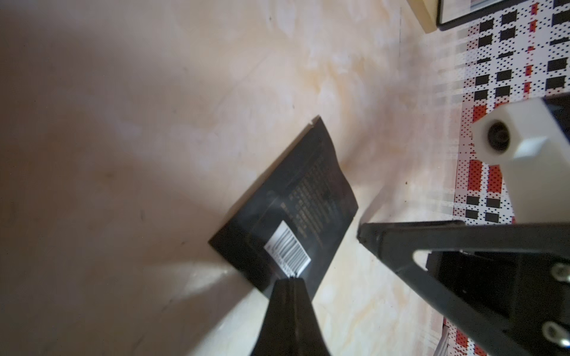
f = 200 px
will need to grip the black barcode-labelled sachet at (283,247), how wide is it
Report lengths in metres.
0.017m
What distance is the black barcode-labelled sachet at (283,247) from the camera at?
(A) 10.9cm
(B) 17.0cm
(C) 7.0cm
A
